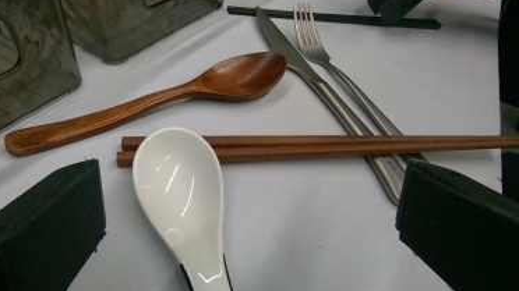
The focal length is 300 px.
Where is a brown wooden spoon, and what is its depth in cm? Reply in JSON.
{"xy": [242, 77], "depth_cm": 21.2}
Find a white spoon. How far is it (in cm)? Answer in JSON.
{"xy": [176, 169], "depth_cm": 15.2}
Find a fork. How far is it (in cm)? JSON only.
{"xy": [314, 52], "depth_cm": 26.5}
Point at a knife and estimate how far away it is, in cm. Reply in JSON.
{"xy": [388, 170], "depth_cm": 17.9}
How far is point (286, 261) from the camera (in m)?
0.142
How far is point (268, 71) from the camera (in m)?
0.216
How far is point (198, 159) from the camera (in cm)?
15.6
